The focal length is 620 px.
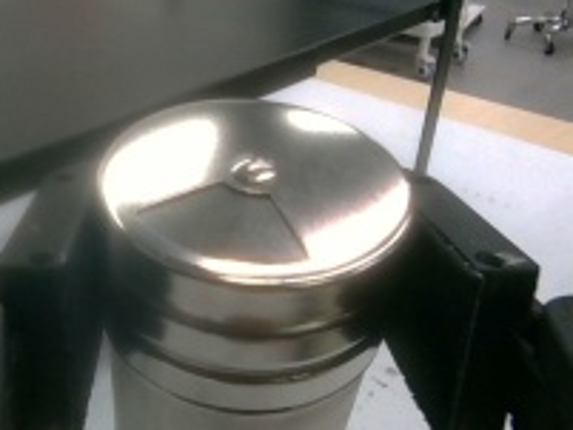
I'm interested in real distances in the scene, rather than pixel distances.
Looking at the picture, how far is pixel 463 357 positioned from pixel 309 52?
0.191 meters

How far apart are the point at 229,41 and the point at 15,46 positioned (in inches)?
3.44

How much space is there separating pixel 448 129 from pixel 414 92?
11.2 centimetres

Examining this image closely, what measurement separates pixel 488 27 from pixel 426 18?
3302 millimetres

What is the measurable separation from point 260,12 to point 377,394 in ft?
0.614

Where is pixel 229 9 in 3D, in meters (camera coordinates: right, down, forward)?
(-0.028, -0.100, 0.299)

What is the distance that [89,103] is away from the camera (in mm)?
187

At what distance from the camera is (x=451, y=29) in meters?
0.341

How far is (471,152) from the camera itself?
20.72 inches

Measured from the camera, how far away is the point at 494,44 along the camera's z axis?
10.236 ft

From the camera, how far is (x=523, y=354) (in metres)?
0.077

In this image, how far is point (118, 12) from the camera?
286 millimetres

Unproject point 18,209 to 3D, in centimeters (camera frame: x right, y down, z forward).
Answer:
(-17.9, -0.3, 39.1)

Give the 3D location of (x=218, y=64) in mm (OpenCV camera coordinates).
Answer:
(-26, -56, 227)

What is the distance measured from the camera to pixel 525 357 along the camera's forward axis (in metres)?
0.076

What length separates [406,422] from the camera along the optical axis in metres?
0.285

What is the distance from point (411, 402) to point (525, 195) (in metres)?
0.231

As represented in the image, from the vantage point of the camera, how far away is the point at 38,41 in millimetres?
241
